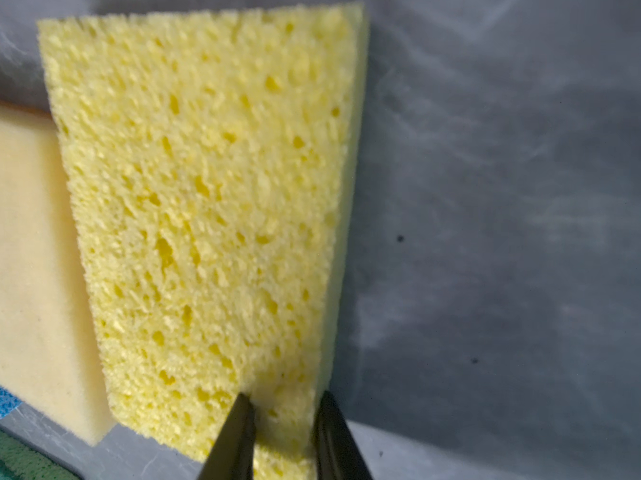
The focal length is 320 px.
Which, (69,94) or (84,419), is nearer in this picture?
(69,94)

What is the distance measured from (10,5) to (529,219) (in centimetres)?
14.9

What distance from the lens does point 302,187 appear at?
0.062 meters

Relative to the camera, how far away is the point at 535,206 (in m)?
0.066

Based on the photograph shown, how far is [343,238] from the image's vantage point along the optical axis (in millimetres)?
73

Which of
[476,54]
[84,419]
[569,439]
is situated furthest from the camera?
[84,419]

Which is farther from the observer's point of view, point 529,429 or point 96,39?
point 529,429

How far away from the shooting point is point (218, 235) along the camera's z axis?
7.1cm

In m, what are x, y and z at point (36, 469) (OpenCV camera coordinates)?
(-0.183, 0.139, 0.193)

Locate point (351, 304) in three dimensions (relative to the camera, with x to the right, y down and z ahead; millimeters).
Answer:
(8, 16, 87)

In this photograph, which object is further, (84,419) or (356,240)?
(84,419)

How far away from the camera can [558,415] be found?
81 mm

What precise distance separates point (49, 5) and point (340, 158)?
0.317 ft

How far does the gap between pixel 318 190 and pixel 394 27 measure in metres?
0.033

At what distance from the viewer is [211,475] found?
6.4 cm

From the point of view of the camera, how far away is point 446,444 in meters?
0.094

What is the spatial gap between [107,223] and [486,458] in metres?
0.115

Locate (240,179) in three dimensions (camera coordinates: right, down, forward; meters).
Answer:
(-0.017, -0.012, 0.065)

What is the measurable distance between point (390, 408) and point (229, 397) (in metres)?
0.045

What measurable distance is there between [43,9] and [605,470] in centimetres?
18.1

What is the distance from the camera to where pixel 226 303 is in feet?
0.257

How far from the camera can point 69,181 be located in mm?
79

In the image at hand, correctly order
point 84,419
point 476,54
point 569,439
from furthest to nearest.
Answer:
point 84,419 > point 569,439 > point 476,54
